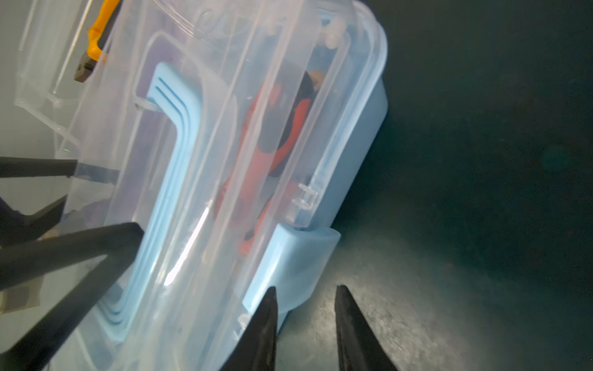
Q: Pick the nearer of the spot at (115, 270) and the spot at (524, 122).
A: The spot at (115, 270).
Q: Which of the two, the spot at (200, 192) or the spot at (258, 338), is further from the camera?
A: The spot at (200, 192).
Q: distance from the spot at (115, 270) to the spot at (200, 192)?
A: 6.2 cm.
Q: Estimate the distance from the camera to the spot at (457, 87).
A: 14.8 cm.
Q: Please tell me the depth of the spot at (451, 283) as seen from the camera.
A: 13.8 cm.
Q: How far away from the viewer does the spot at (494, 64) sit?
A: 13.9 cm.
